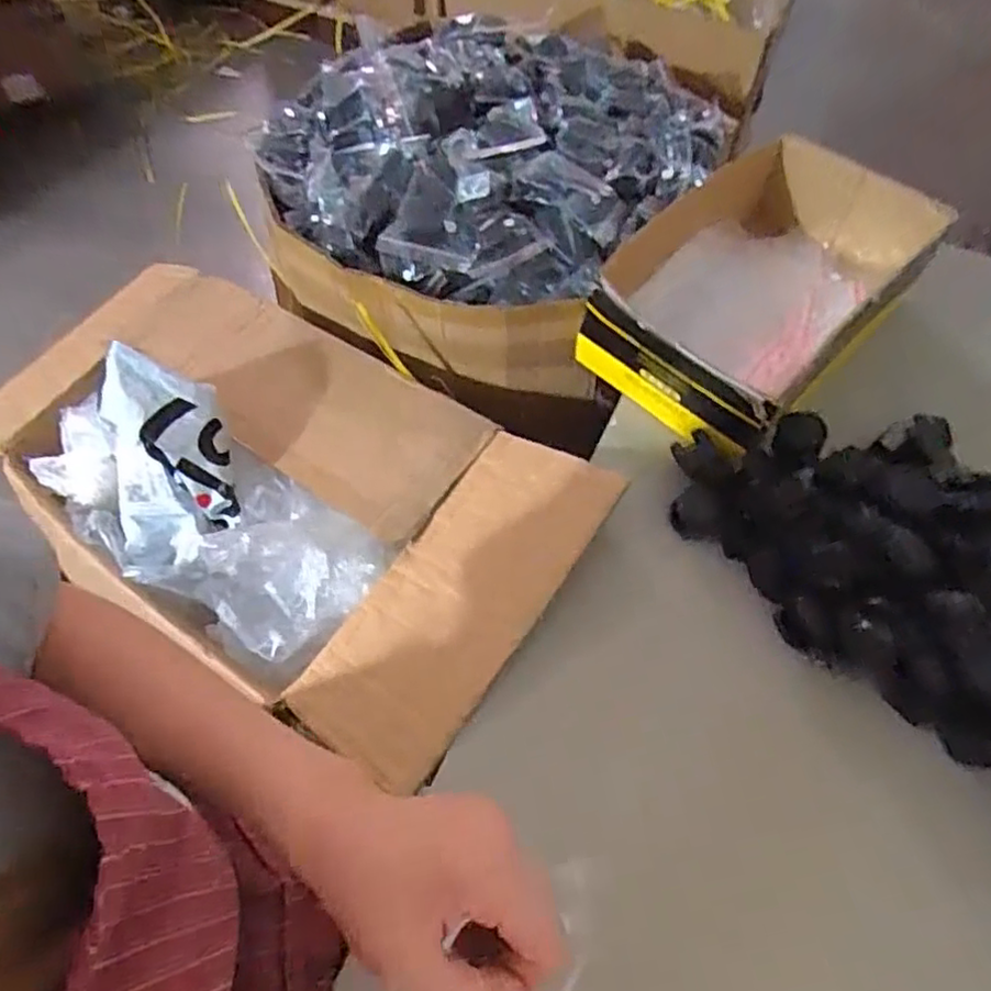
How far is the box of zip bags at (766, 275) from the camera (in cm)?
73.7
